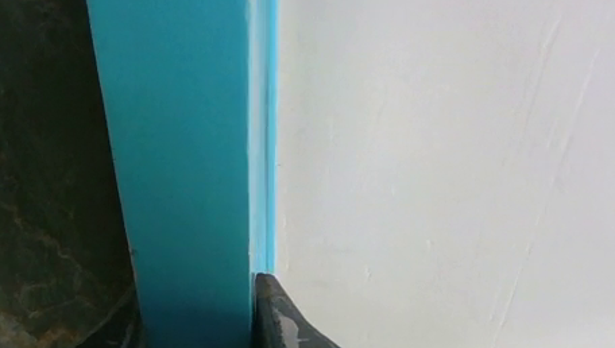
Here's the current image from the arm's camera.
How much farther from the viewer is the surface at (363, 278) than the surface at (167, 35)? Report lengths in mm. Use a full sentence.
Relative to the camera, the surface at (363, 278) is deeper than the surface at (167, 35) by 530 mm.

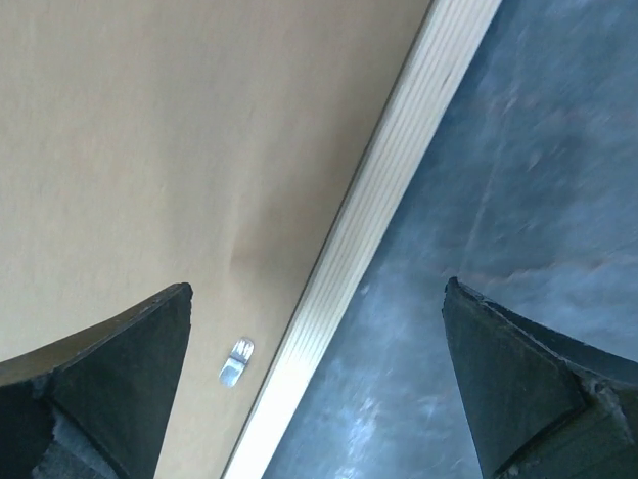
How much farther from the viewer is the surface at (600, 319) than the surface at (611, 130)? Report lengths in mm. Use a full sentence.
Relative to the camera, the surface at (600, 319) is deeper than the surface at (611, 130) by 22 mm.

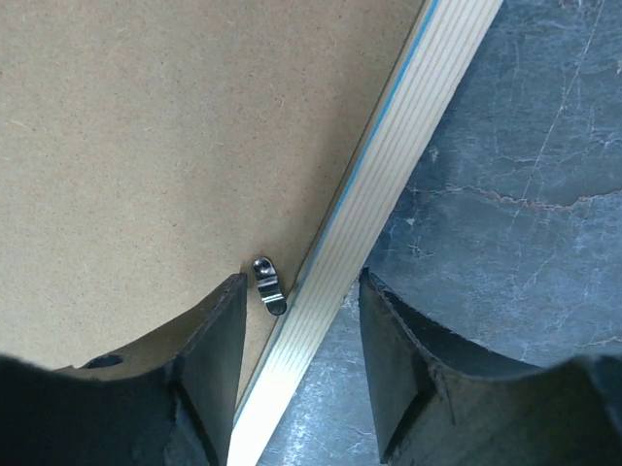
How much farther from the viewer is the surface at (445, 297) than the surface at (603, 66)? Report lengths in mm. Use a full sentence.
Relative to the camera, the surface at (445, 297) is deeper than the surface at (603, 66) by 34 mm.

